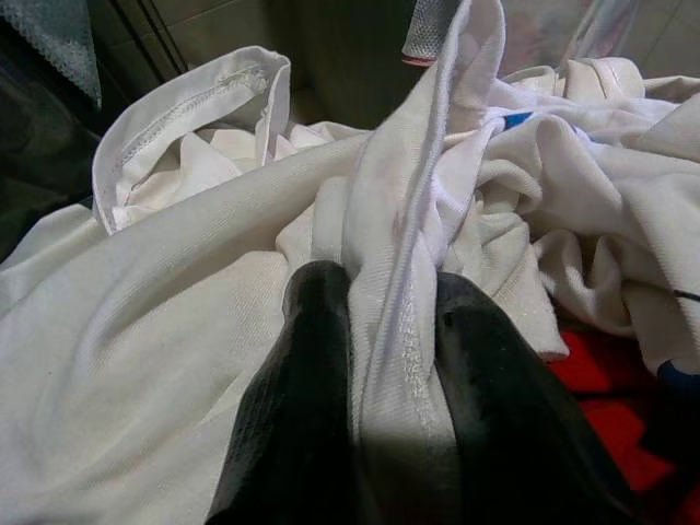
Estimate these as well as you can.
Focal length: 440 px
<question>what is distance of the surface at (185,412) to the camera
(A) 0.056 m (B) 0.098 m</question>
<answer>(B)</answer>
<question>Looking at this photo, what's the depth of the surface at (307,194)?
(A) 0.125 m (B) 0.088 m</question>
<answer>(A)</answer>
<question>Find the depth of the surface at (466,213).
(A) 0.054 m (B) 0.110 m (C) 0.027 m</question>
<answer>(B)</answer>
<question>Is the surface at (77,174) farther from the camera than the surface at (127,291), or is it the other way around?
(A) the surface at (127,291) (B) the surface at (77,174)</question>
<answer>(B)</answer>
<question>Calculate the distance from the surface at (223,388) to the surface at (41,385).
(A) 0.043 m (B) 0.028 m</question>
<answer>(A)</answer>
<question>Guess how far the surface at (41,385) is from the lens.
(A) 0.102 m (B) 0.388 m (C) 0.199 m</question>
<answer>(A)</answer>
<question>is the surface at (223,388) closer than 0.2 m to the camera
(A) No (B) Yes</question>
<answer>(B)</answer>
